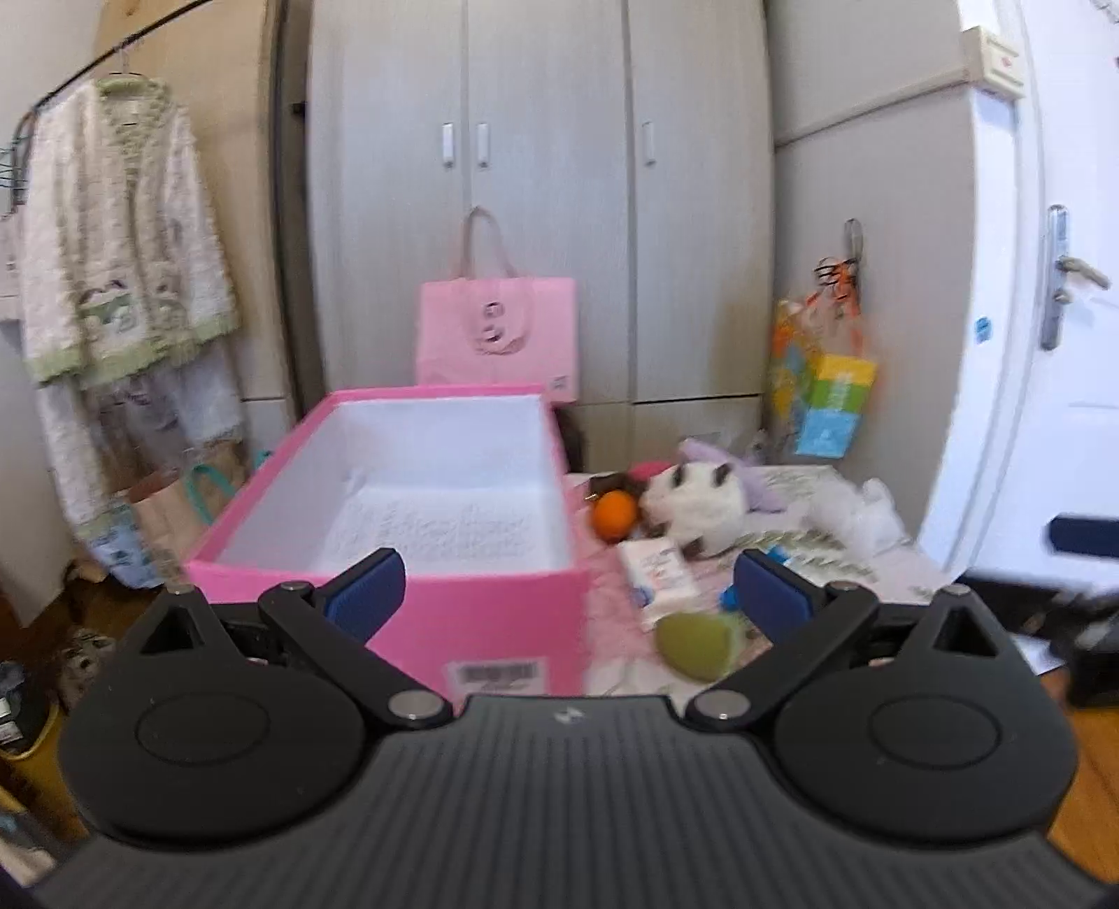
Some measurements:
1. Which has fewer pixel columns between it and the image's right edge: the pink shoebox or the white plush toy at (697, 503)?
The white plush toy.
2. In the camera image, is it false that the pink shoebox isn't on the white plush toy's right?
No.
